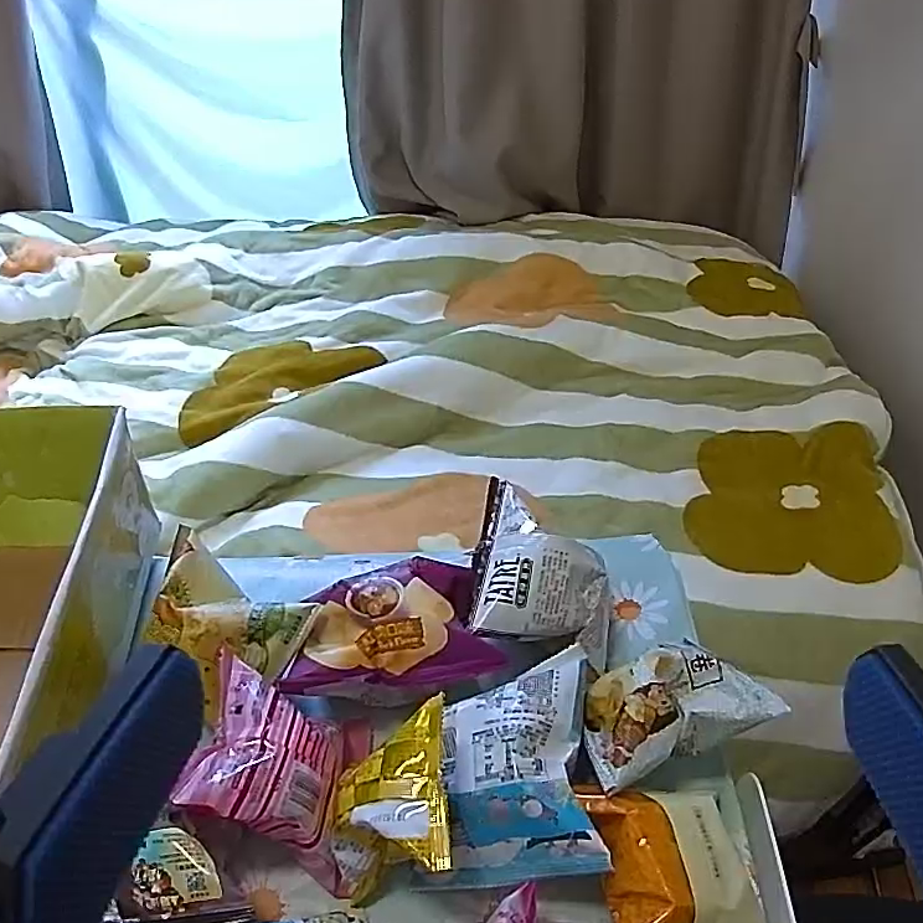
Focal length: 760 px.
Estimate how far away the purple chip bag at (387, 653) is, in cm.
46.7
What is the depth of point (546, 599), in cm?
45.6
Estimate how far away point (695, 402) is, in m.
1.031
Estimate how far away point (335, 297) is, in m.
1.215
